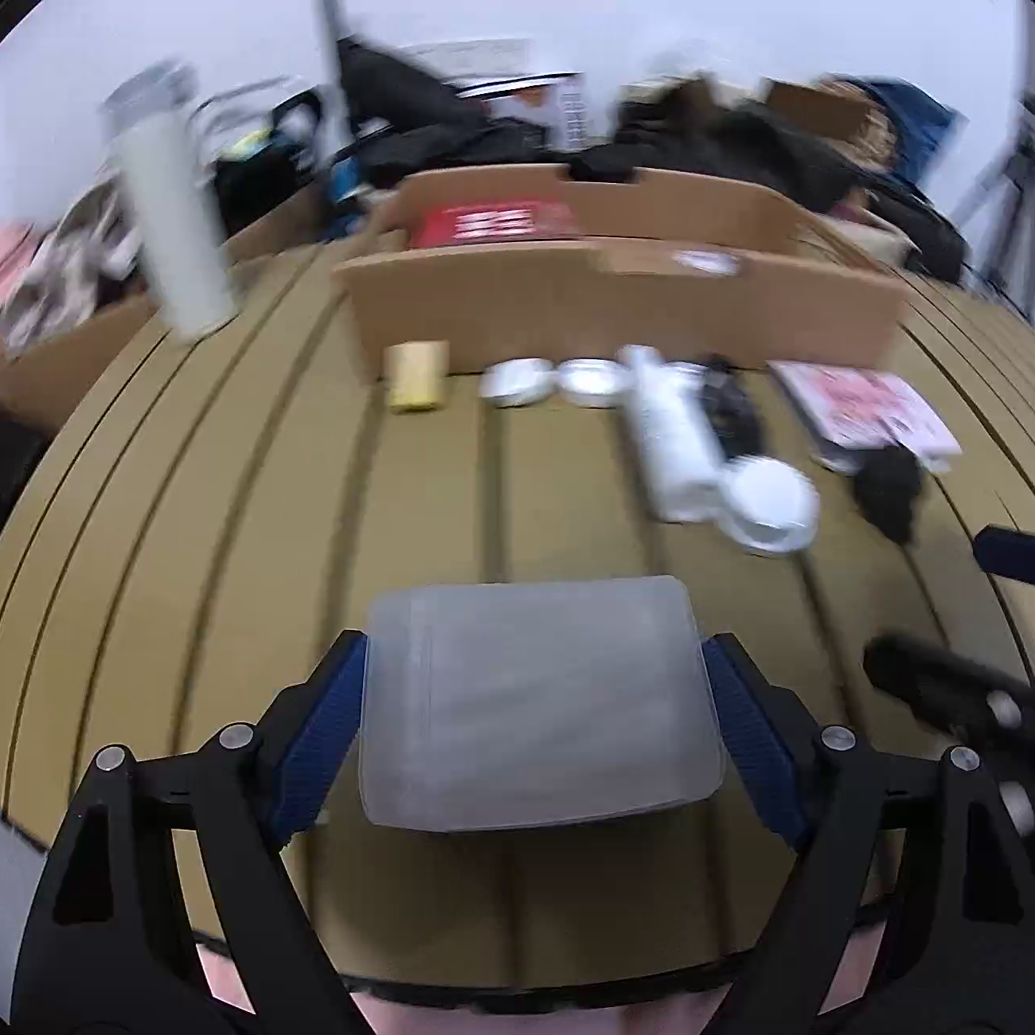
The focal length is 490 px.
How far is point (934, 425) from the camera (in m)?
0.208
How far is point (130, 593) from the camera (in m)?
0.163
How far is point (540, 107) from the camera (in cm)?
63.5
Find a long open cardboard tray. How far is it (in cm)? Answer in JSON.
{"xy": [620, 307], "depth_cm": 21.3}
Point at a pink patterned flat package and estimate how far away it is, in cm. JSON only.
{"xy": [871, 407], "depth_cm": 21.1}
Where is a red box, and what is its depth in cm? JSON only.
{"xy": [497, 224], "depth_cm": 30.9}
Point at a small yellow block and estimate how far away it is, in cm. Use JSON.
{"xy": [419, 375], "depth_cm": 22.1}
